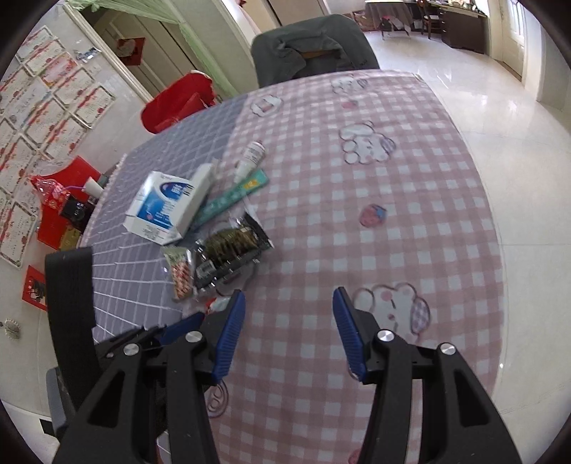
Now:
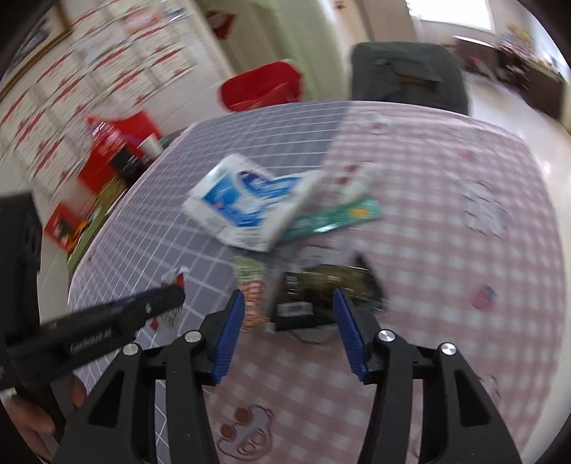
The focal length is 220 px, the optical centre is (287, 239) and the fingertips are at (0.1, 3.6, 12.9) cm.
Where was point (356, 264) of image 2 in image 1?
[242, 222]
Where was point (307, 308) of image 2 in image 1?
[211, 265]
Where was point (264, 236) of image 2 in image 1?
[175, 224]
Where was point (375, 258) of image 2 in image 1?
[264, 214]
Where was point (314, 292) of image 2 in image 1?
[214, 251]
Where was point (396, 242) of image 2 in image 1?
[282, 196]
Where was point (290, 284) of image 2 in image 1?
[200, 253]
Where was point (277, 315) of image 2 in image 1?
[196, 279]
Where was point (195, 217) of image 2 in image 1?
[135, 233]
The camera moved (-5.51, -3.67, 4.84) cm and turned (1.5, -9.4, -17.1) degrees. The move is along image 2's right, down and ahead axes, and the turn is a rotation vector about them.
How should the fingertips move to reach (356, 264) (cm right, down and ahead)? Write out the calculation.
Same point in image 1: (242, 222)
Lens distortion: small
With the camera's turn undone = (242, 222) rotated by (-1.5, 9.4, 17.1) degrees = (284, 221)
Parallax in x = 284 - 356 = -72 px
Pixels from centre = 284 - 287 = -3 px
Depth = (focal length × move right - pixels from centre × move ahead) / parallax = (220 × (-5.51) - (-3) × 4.84) / (-72) = (-1212.2 - (-14.52)) / (-72) = -1197.68 / (-72) = 16.6 cm
Right of the camera ≈ 5.4 cm
Down from the camera ≈ 2.0 cm
From the fingertips = (right, down, depth) - fingertips = (5.4, 2.0, 16.6) - (0.1, 3.6, 12.9) = (5.3, -1.6, 3.7) cm
Between the fingers? no
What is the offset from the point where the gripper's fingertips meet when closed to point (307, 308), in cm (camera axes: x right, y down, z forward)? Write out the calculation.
Same point in image 1: (211, 265)
Lens distortion: too large to triangulate
Depth by eye ≈ 15.1 cm
Right of the camera ≈ 1.4 cm
Down from the camera ≈ 5.0 cm
From the fingertips = (right, down, depth) - fingertips = (1.4, 5.0, 15.1) - (0.1, 3.6, 12.9) = (1.3, 1.4, 2.2) cm
Between the fingers? no
